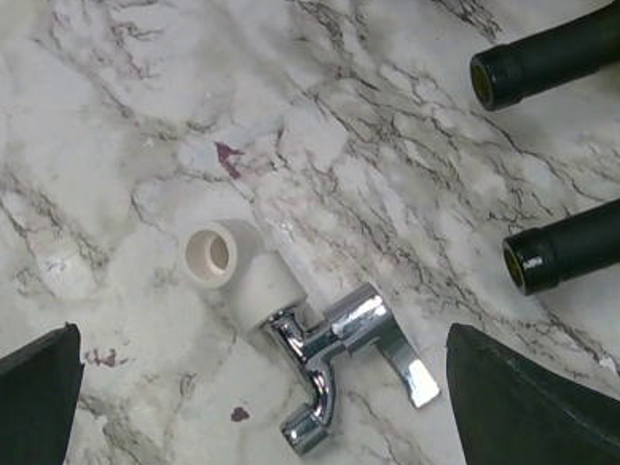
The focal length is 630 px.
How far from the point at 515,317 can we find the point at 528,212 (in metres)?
0.058

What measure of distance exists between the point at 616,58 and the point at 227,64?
21.6cm

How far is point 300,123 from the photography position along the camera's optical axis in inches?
14.62

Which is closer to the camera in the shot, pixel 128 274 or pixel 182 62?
pixel 128 274

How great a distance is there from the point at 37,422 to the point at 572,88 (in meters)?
0.335

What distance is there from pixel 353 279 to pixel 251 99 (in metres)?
0.128

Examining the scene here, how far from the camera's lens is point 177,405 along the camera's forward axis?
32.8 cm

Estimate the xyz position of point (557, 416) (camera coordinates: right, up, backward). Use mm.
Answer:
(35, -26, -88)

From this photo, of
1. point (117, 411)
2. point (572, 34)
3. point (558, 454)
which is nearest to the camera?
point (558, 454)

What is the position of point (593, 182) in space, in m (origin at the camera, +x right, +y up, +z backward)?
(0.152, 0.027, -0.341)

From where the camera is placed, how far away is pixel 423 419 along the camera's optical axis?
12.30 inches

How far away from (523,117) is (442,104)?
4.5 centimetres

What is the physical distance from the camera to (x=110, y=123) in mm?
387

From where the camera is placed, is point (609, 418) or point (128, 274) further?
point (128, 274)

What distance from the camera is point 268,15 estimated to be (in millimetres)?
398

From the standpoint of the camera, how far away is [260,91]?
381 millimetres

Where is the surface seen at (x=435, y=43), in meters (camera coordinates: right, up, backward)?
(0.074, 0.112, -0.378)

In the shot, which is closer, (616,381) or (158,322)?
(616,381)

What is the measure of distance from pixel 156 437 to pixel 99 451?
33mm

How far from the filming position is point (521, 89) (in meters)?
0.307

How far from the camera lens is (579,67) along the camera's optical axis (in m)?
0.308

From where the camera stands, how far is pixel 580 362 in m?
0.313

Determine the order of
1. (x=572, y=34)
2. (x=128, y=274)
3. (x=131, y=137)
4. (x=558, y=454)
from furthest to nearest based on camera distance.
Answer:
(x=131, y=137), (x=128, y=274), (x=572, y=34), (x=558, y=454)
